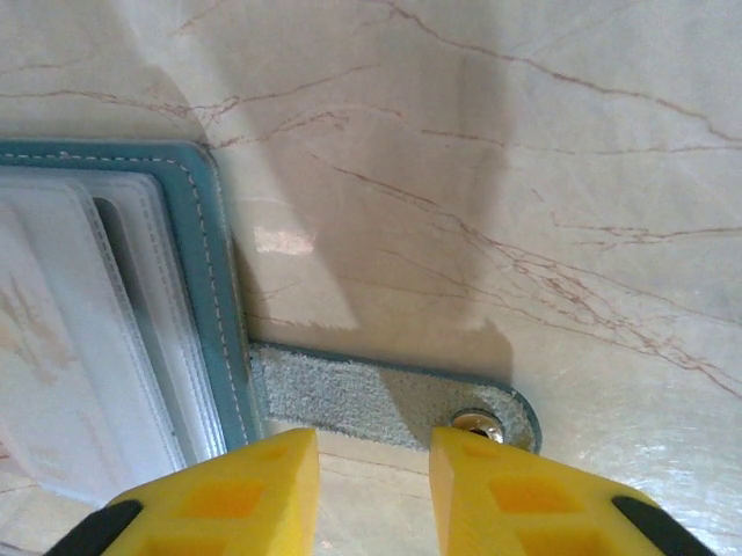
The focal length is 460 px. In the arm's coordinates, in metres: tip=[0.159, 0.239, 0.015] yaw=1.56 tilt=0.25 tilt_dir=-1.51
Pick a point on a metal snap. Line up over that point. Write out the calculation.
Metal snap: pixel (478, 425)
Where the gripper would land: (380, 425)
Error right in the picture ~ 0.020 m
Error up in the picture ~ 0.006 m
Picture right, in the arm's axes = (cos(yaw), sin(yaw)) = (cos(1.56), sin(1.56)) = (0.011, 1.000)
Picture up, in the arm's axes = (-sin(yaw), cos(yaw)) = (-1.000, 0.011)
Move = error right * picture right + error up * picture up = 0.020 * (0.011, 1.000) + 0.006 * (-1.000, 0.011) = (-0.006, 0.020) m
New position = tip + move = (0.159, 0.239) + (-0.006, 0.020) = (0.153, 0.259) m
Distance to move = sqrt((-0.006)**2 + 0.020**2) = 0.021 m
Lined up before moving (within 0.02 m)? 0.021 >= 0.02, so no
